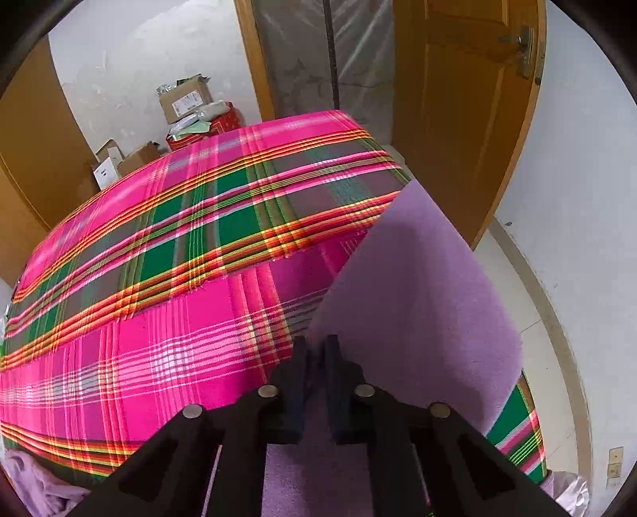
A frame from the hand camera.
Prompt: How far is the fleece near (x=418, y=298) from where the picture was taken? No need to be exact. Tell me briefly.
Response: The camera sees the fleece near (x=418, y=298) at a depth of 14 cm.

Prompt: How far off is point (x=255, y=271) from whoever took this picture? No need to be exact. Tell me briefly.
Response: From the lens, point (x=255, y=271) is about 17 cm away.

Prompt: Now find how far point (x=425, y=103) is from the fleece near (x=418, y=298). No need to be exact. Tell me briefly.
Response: From the fleece near (x=418, y=298) to point (x=425, y=103) it is 127 cm.

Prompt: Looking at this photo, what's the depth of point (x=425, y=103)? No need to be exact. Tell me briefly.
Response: Relative to the camera, point (x=425, y=103) sits at a depth of 90 cm.

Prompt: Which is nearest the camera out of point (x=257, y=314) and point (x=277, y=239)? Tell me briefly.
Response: For point (x=257, y=314) versus point (x=277, y=239), closer to the camera is point (x=257, y=314).

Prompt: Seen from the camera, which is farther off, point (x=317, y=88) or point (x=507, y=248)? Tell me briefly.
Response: Comparing how far point (x=317, y=88) and point (x=507, y=248) are from the camera, the farther is point (x=317, y=88).

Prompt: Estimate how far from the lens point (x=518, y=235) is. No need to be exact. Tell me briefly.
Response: The depth of point (x=518, y=235) is 84 cm.

